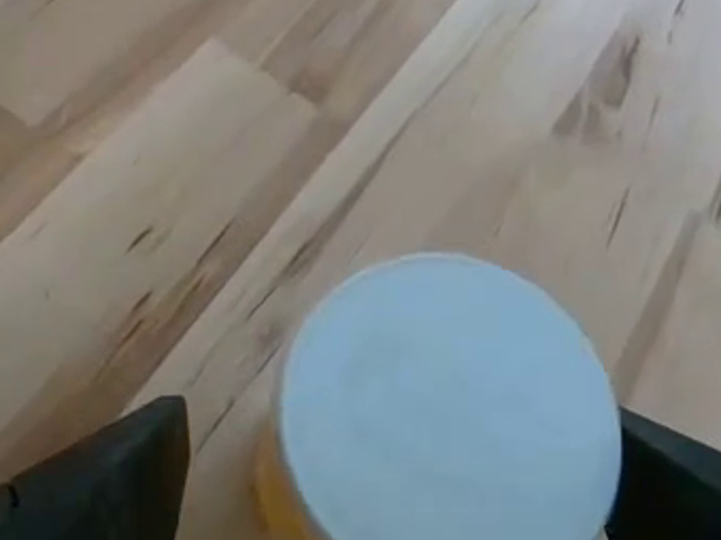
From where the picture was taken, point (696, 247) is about 191 mm away.
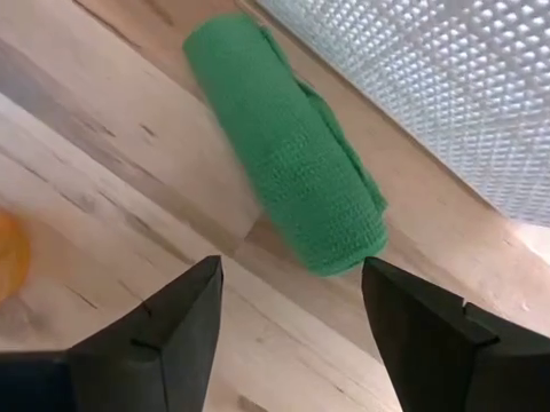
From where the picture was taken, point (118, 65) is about 143 mm away.
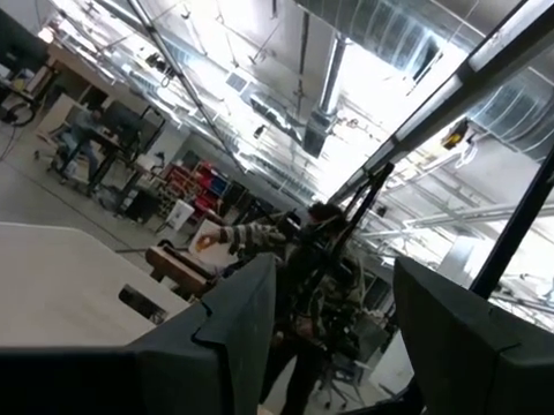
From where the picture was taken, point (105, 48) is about 5525 mm away.
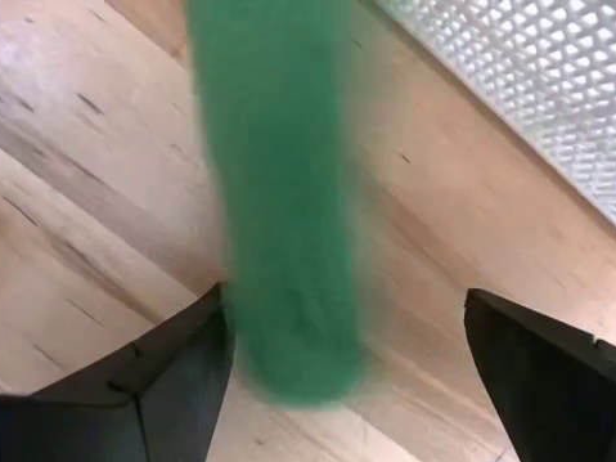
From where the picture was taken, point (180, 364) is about 73 mm away.
